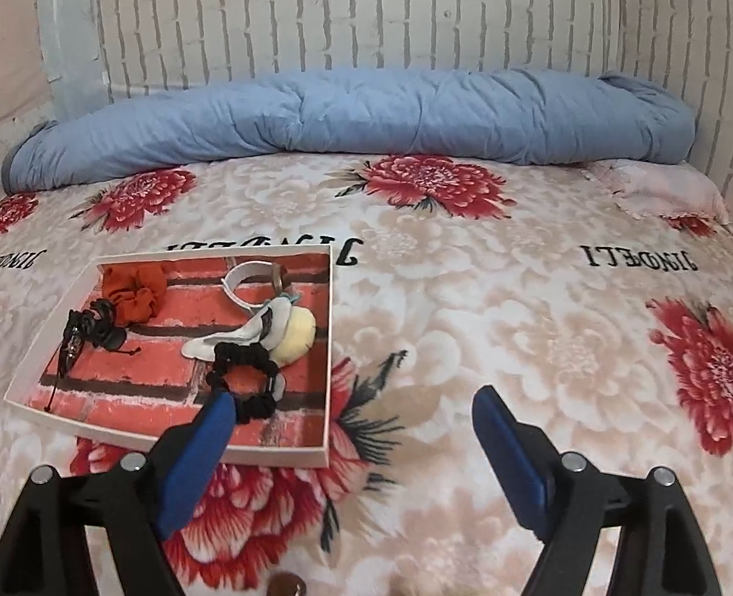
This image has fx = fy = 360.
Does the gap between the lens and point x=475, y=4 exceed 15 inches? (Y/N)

Y

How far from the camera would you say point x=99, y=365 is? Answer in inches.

Somewhere near 11.2 inches.

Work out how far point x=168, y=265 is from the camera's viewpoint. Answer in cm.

Around 38.6 centimetres.

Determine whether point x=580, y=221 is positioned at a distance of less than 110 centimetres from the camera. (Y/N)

Y

